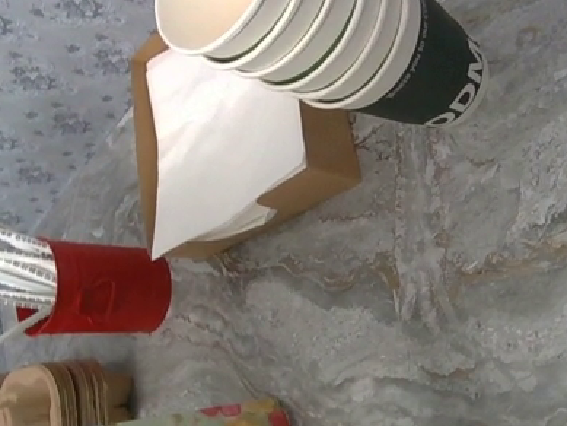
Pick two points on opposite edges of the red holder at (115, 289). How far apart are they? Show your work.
Real span ≈ 8.2 cm
Edges: (99, 245), (99, 331)
Apparent span = 331 - 245 = 86 px
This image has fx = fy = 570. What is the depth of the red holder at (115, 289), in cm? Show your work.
Depth = focal length × real span / apparent span = 570 × 8.2 / 86 = 54.3 cm
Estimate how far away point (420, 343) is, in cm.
38.3
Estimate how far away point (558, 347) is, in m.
0.322
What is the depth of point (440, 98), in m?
0.332
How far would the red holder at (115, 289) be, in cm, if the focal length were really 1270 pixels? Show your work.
Depth = focal length × real span / apparent span = 1270 × 8.2 / 86 = 121.1 cm
